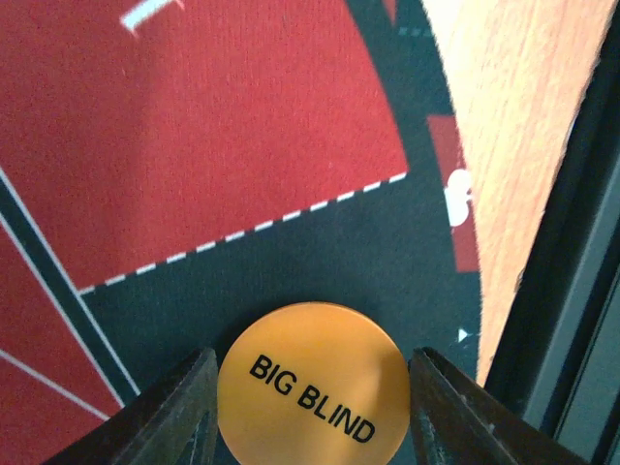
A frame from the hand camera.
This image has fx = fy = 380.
dist the spot at pixel (314, 307) to the spot at pixel (503, 332) (cm): 7
the spot at pixel (565, 251) z-depth (cm): 12
depth at the spot at pixel (503, 332) (cm): 13
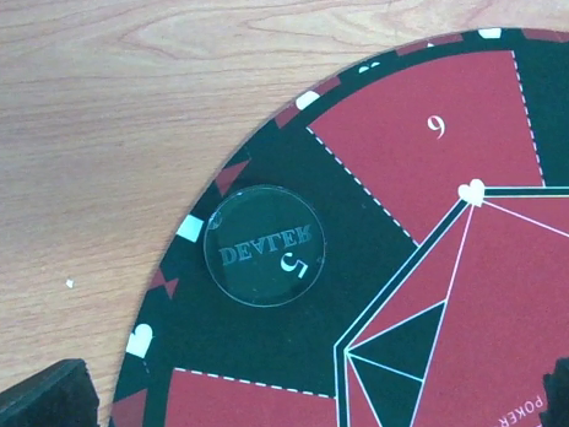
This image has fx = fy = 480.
dist the spot at pixel (44, 231) to the spot at pixel (283, 1) (cm): 18
the spot at pixel (283, 1) z-depth (cm): 28
depth at the spot at pixel (65, 393) (cm): 9
